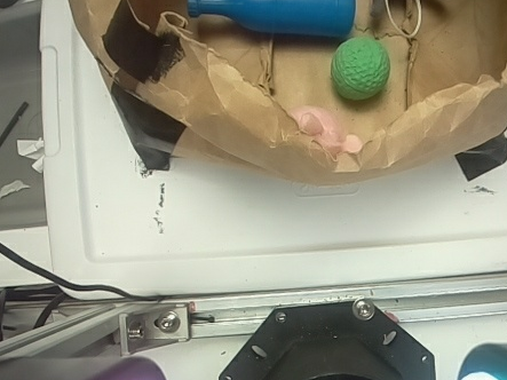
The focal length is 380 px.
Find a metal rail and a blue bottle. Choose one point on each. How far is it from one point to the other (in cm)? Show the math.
Metal rail: pixel (412, 300), depth ~ 27.9 cm
Blue bottle: pixel (280, 7), depth ~ 25.9 cm
Offset across the image ~ 23.0 cm
Depth offset = 27.9 - 25.9 = 2.0 cm
Straight-line distance = sqrt(offset across the image**2 + depth offset**2) = sqrt(23.0**2 + 2.0**2) = 23.1 cm
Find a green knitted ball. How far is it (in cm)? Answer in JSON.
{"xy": [361, 68], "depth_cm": 26.2}
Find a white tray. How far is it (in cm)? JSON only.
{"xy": [299, 221], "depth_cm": 28.4}
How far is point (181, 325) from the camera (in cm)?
27.8
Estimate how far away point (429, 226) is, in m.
0.281
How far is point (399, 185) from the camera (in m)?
0.284
